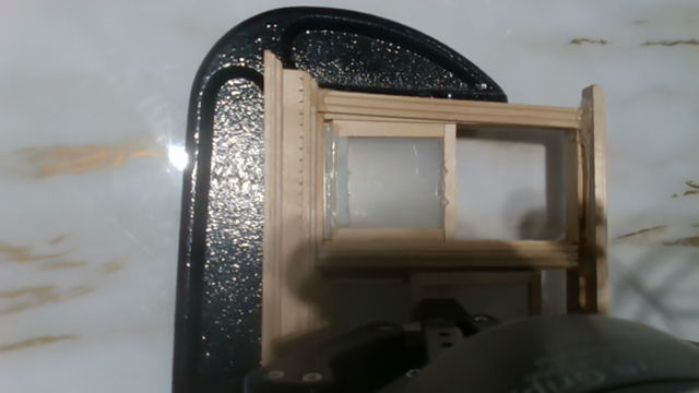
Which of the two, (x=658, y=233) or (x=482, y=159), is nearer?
(x=482, y=159)

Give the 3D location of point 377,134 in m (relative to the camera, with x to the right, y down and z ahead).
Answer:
(0.009, -0.027, 0.210)

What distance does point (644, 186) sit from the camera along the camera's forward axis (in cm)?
26.8

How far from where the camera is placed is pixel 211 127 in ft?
0.687

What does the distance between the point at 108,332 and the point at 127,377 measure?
21mm

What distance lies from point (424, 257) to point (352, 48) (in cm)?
9.8

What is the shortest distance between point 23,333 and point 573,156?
9.72 inches

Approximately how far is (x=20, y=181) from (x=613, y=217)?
282 millimetres

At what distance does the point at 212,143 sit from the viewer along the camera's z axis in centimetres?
20.9

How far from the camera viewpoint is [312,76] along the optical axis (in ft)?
0.712

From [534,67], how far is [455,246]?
11.1 cm

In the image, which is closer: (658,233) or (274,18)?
(274,18)

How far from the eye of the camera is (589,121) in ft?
0.704

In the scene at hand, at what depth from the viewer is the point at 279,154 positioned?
7.63 inches

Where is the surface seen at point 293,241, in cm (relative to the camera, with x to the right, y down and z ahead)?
(-2.5, 1.7, 19.5)

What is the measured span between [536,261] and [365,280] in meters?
0.075

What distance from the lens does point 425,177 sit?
216 millimetres

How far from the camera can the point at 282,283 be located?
19.3 cm

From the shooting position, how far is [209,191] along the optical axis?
20.9 centimetres

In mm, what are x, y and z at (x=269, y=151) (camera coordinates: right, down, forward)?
(-34, -18, 191)

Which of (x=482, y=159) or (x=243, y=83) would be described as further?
(x=482, y=159)

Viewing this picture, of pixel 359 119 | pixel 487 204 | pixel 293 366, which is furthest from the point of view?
pixel 487 204

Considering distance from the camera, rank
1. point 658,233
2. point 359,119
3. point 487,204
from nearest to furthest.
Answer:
point 359,119 < point 487,204 < point 658,233
